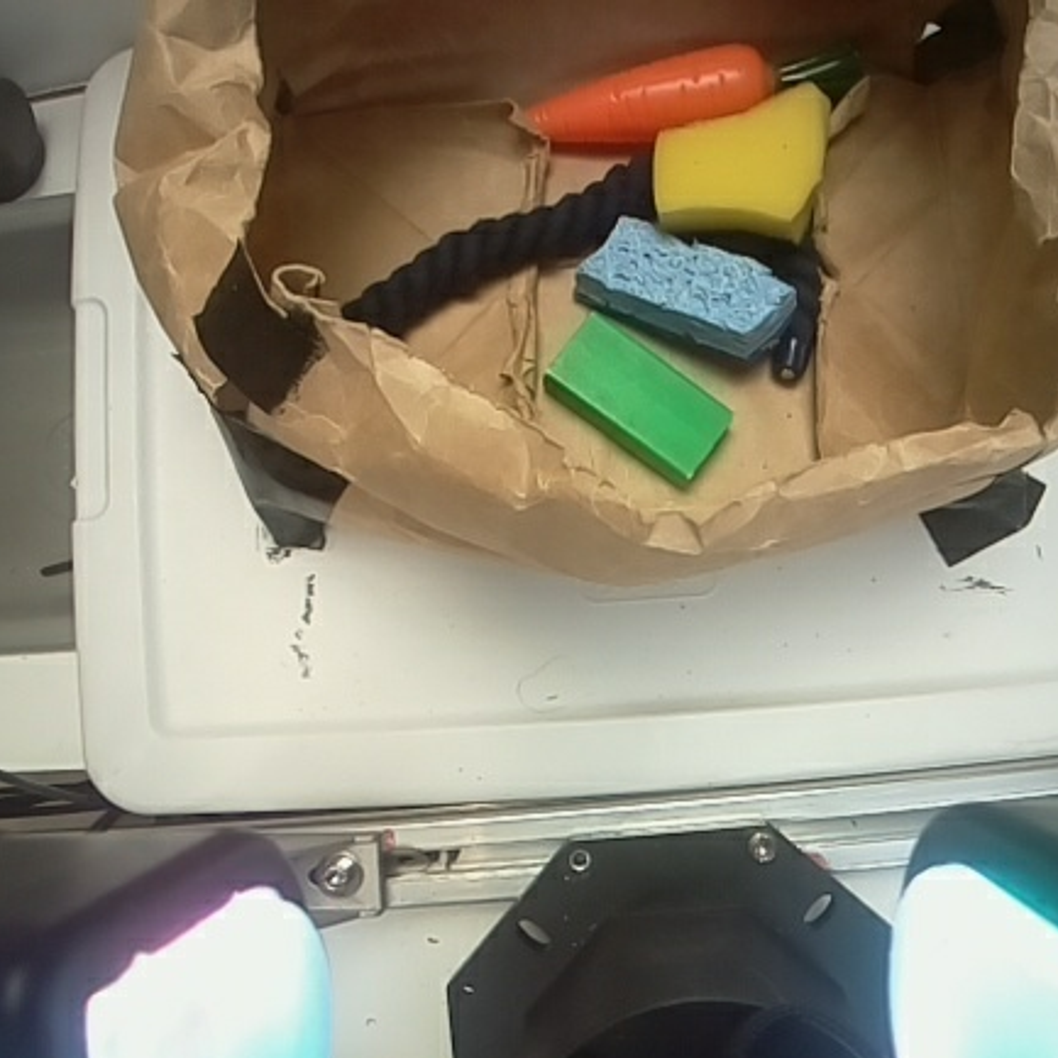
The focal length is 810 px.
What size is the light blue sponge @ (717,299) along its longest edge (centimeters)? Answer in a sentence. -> The maximum extent of the light blue sponge @ (717,299) is roughly 7 centimetres.
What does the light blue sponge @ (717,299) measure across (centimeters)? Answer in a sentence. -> The breadth of the light blue sponge @ (717,299) is about 3 centimetres.
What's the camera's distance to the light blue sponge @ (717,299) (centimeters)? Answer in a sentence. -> The depth at the light blue sponge @ (717,299) is 26 centimetres.
